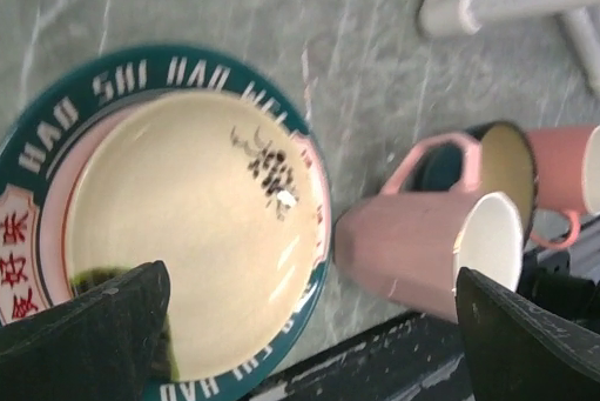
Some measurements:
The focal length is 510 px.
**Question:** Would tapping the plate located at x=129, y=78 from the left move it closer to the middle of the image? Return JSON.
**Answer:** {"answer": "yes"}

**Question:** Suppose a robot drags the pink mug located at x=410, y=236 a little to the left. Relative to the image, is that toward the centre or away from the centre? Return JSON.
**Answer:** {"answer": "toward the centre"}

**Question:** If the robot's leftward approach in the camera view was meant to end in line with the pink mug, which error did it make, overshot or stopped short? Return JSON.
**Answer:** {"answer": "overshot"}

